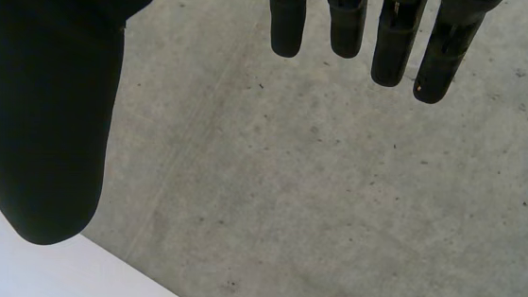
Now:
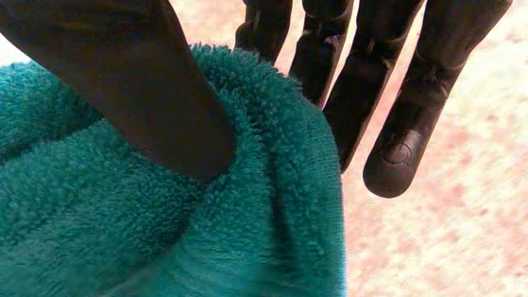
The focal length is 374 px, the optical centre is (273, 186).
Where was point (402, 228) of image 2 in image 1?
[280, 172]
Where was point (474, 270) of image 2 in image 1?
[340, 189]
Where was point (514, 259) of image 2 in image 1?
[366, 173]
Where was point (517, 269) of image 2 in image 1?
[370, 179]
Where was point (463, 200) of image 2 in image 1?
[320, 137]
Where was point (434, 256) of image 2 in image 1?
[309, 188]
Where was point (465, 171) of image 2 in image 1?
[316, 113]
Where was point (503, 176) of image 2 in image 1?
[345, 109]
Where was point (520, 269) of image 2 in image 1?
[372, 178]
